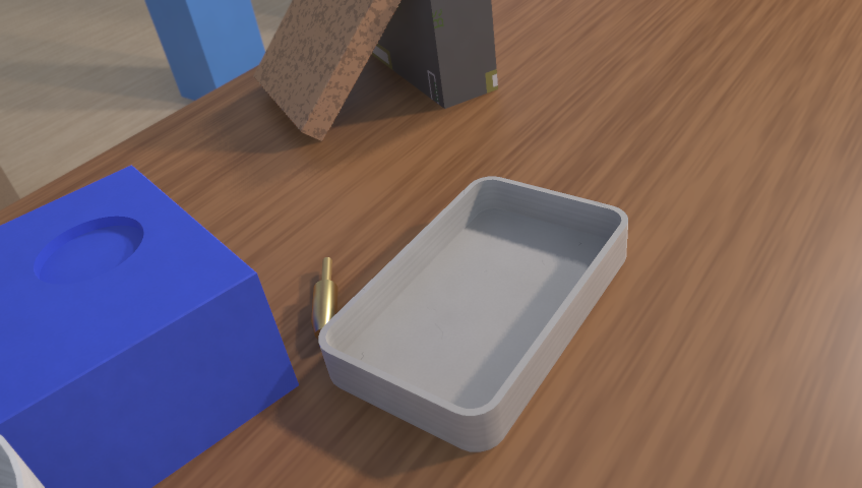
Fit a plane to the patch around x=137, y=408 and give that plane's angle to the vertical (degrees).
around 0°
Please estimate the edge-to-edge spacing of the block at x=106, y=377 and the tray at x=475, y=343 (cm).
around 1.1 centimetres
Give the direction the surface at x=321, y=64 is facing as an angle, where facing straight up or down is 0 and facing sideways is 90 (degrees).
around 46°
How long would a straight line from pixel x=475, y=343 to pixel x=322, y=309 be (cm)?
around 5.8 centimetres
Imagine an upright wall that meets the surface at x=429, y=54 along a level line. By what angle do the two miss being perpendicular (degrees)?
around 90°
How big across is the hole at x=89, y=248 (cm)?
around 3.6 centimetres
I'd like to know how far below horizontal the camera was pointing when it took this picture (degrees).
around 38°
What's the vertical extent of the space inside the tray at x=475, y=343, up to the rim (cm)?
around 1.5 centimetres
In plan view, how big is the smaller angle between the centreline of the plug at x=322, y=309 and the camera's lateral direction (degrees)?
around 85°
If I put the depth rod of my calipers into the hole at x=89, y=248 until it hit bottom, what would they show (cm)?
around 0.4 centimetres
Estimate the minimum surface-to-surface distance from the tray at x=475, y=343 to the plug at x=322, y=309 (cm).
around 0.6 centimetres
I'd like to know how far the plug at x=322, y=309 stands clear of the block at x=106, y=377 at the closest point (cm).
around 1.5 centimetres
